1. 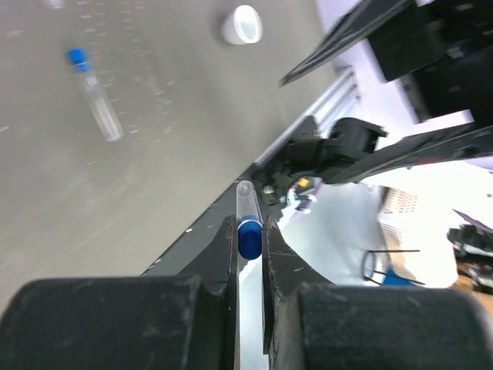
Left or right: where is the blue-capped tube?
left
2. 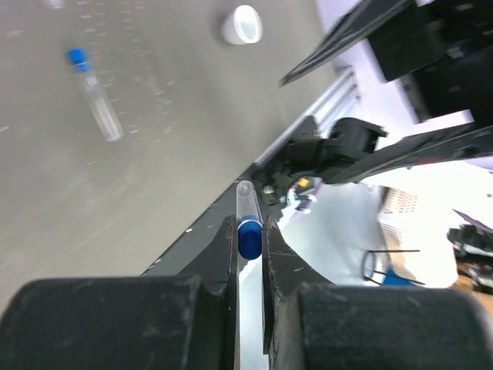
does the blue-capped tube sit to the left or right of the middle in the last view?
left
